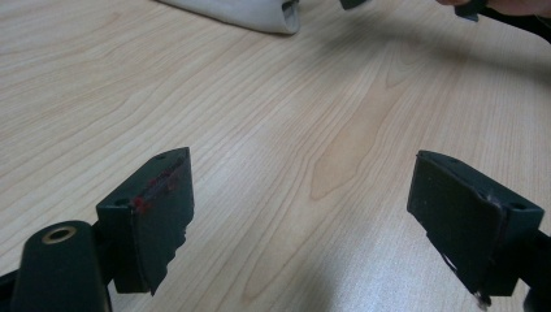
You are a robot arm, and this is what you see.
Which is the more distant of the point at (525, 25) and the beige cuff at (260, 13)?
the point at (525, 25)
